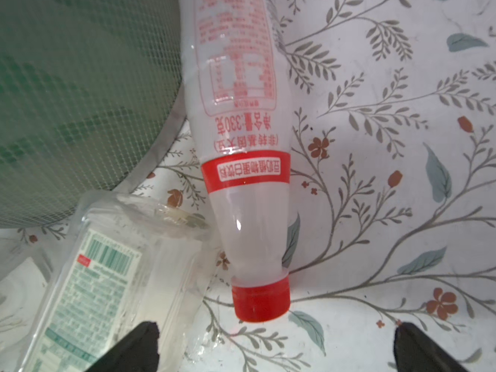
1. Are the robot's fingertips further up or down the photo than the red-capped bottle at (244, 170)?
down
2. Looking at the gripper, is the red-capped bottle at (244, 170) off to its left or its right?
left
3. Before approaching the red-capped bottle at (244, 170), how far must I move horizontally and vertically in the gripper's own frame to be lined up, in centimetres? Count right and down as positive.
-1.4, -4.6
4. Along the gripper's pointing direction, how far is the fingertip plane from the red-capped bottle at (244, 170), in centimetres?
4.4
